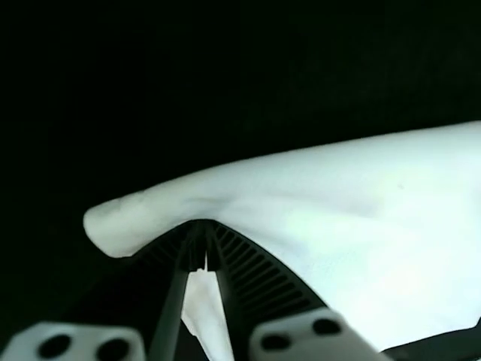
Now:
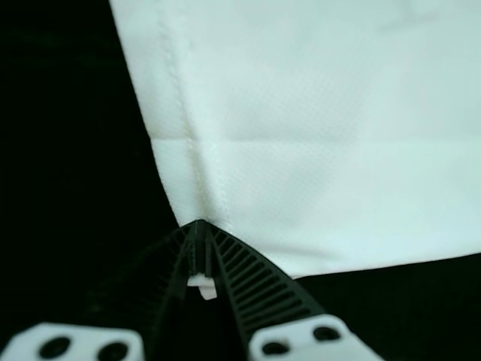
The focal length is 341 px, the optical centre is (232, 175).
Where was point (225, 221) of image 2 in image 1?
[212, 332]
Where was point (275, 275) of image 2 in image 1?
on the gripper
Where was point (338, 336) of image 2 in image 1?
on the gripper
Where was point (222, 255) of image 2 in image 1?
on the gripper
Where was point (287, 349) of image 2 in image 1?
on the gripper
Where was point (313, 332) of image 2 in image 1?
on the gripper
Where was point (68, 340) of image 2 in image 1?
on the gripper
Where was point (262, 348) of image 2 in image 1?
on the gripper
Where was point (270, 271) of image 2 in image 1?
on the gripper
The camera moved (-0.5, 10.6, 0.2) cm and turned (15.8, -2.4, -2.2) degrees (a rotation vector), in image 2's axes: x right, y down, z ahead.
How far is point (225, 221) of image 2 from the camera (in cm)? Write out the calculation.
In image 1: (212, 332)
Lens distortion: small
Without the rotation = (212, 332) rotated by (-15.8, 2.4, 2.2) degrees = (215, 465)
Disparity in y = 465 − 221 = 244 px
Pixels from centre = 465 − 175 = 290 px
Depth = (focal length × move down − pixels from centre × move ahead) / disparity = (341 × 10.6 − 290 × 0.2) / 244 = (3614.6 − 58) / 244 = 3556.6 / 244 = 14.6 cm
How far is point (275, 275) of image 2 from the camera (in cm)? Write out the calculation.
In image 1: it moves with the camera, so can't triangulate
Depth ≈ 9.7 cm
